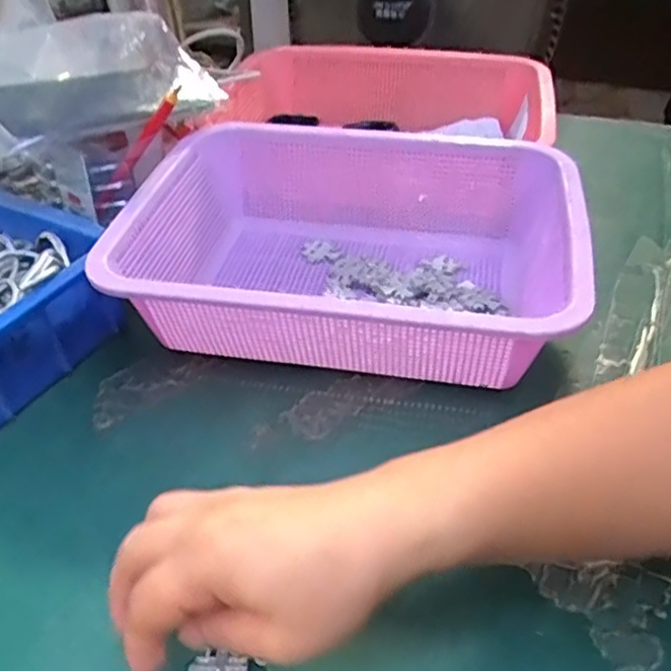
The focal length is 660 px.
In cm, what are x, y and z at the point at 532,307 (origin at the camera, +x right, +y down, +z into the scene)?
(12.7, -1.8, 42.9)

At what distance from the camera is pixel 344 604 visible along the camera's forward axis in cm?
24.2

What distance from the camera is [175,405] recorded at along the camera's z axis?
16.49 inches

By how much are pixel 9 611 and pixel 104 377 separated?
16.2 centimetres

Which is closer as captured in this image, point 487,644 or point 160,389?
point 487,644

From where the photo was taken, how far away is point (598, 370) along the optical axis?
1.439 ft

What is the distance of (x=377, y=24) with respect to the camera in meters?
0.797

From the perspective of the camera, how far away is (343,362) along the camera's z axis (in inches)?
16.86

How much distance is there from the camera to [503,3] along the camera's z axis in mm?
768

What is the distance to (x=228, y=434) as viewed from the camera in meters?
0.403

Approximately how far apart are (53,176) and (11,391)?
0.184m

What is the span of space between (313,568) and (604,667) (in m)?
0.153

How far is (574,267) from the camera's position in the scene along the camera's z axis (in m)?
0.383

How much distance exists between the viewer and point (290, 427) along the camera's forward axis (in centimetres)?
40.1

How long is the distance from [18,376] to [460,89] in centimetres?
49.9

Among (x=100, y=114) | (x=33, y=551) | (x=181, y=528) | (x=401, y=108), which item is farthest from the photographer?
(x=401, y=108)

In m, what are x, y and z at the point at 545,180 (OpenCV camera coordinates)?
(0.154, -0.114, 0.488)

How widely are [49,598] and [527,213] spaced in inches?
16.00

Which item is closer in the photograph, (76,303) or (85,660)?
(85,660)

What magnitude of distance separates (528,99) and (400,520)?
48.0 cm

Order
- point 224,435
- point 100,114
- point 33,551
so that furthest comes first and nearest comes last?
point 100,114 > point 224,435 > point 33,551

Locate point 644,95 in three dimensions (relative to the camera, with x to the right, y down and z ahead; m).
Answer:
(1.007, -0.782, 2.167)

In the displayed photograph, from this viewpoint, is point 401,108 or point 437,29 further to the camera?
point 437,29
